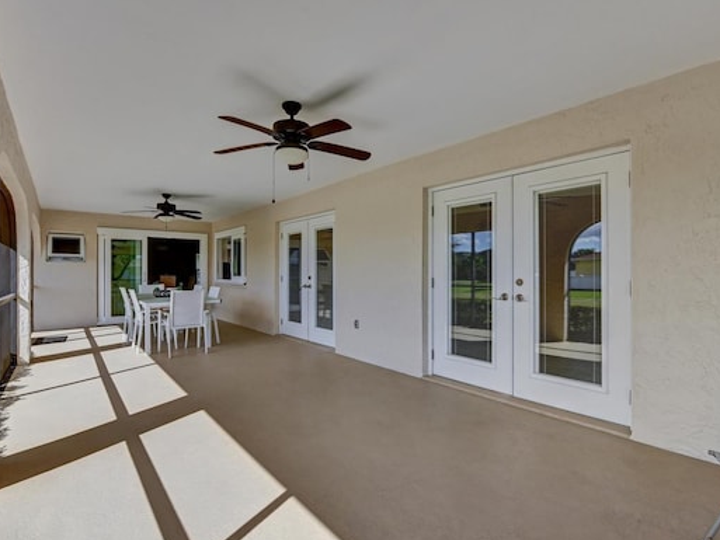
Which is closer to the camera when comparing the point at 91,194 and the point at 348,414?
the point at 348,414

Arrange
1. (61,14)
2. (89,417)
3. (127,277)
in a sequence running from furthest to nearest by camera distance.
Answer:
1. (127,277)
2. (89,417)
3. (61,14)

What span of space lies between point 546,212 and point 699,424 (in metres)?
1.75

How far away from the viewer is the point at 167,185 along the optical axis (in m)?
5.60

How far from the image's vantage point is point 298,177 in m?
5.10

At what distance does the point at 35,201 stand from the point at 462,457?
7113 mm

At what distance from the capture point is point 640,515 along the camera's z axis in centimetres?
193

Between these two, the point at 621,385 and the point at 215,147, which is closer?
the point at 621,385

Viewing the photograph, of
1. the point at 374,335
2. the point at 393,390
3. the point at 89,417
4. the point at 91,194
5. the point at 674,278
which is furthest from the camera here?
the point at 91,194

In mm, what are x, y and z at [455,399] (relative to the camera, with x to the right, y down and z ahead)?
(857, 1160, 3566)

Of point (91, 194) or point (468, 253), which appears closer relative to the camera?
point (468, 253)

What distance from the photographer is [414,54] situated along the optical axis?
7.37 ft

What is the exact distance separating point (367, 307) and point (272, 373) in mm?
1367

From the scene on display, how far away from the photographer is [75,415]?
3.08m

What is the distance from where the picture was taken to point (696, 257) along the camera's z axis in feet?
8.04

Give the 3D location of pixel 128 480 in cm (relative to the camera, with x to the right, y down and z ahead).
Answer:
(-127, 116, 217)

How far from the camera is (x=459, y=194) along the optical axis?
3.95 m

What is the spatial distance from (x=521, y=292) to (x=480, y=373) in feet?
3.02

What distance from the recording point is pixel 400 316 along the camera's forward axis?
4.46 m

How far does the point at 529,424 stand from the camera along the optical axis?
300 centimetres

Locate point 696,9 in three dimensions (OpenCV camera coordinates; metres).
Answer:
(1.62, -1.25, 1.88)

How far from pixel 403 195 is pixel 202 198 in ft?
12.3

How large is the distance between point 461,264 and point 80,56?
3.37 m
